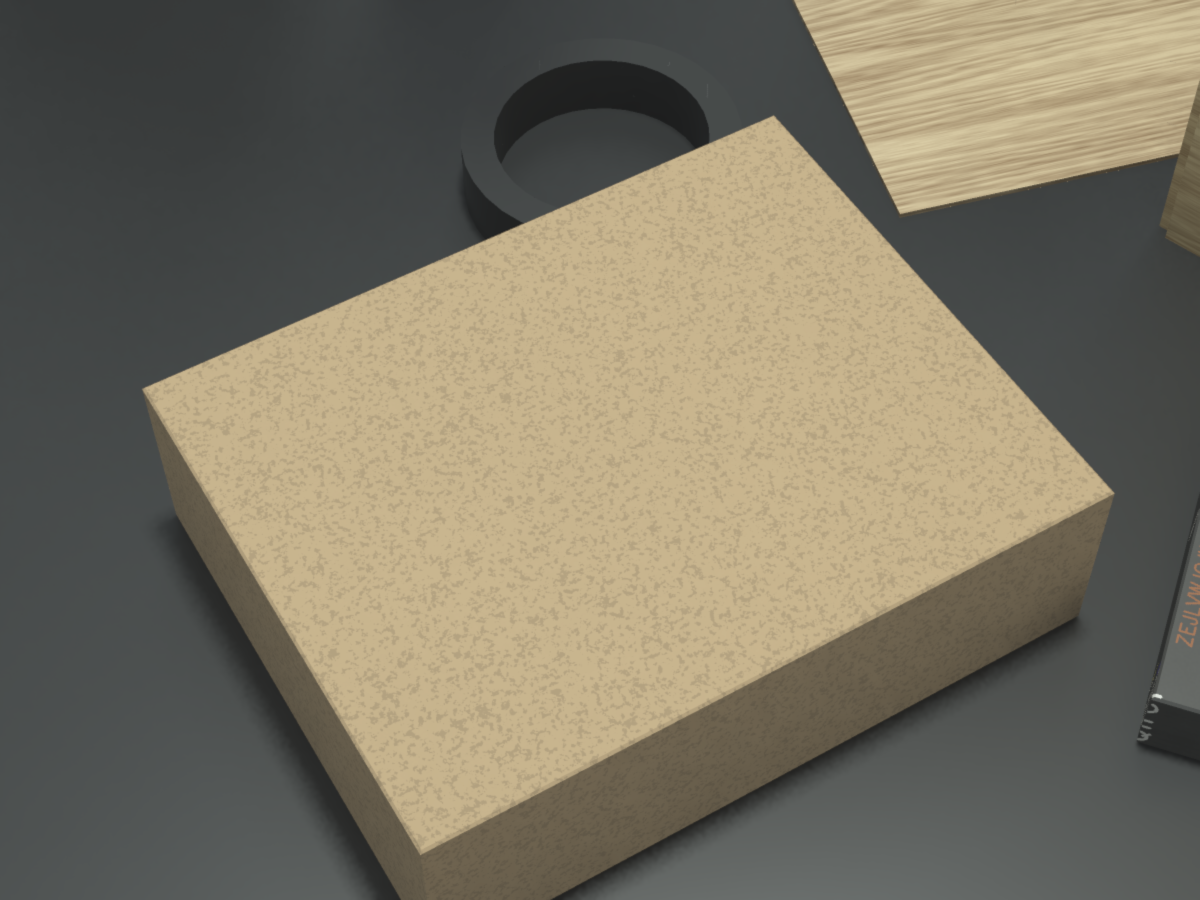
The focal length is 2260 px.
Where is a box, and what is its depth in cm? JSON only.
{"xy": [621, 516], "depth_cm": 64.3}
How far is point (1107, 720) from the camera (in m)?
0.677
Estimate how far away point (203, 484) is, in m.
0.651
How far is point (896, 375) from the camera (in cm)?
67.4
